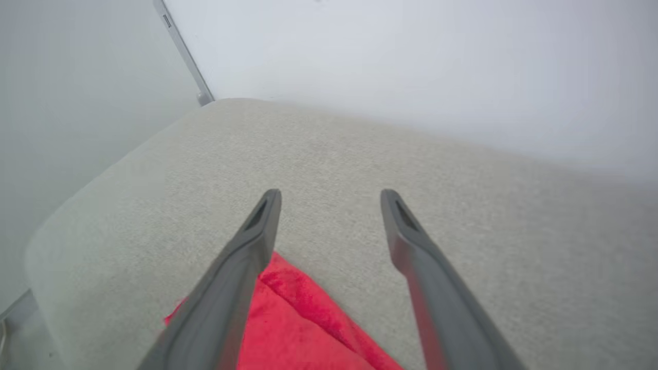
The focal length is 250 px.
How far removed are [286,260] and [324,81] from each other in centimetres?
48.8

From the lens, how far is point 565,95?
1.222 ft

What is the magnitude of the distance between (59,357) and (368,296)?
0.344 m

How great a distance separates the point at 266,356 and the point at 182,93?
98.5 cm

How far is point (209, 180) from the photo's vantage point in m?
0.386

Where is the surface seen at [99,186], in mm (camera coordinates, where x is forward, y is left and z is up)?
(444, 416, -11)

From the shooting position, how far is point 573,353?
174 mm

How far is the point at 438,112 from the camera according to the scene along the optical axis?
50.9cm

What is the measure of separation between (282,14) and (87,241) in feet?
1.886

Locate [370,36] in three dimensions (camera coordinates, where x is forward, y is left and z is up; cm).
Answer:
(48.8, -8.3, 28.3)

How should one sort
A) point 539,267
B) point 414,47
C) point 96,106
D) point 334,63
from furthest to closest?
point 96,106
point 334,63
point 414,47
point 539,267

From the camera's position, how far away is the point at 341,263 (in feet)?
0.837

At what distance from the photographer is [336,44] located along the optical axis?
539 mm

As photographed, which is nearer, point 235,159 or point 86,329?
point 86,329

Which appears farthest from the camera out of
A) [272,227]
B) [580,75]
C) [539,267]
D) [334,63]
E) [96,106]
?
[96,106]

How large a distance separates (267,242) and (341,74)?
56.9 cm

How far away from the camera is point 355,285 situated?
0.778ft

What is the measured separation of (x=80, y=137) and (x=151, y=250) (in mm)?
668

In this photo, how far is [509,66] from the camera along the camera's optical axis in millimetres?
392

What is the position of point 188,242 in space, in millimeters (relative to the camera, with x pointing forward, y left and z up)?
(310, 173, -77)

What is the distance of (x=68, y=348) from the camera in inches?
10.08

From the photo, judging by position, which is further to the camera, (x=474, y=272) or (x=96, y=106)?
(x=96, y=106)

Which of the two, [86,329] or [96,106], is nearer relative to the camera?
[86,329]
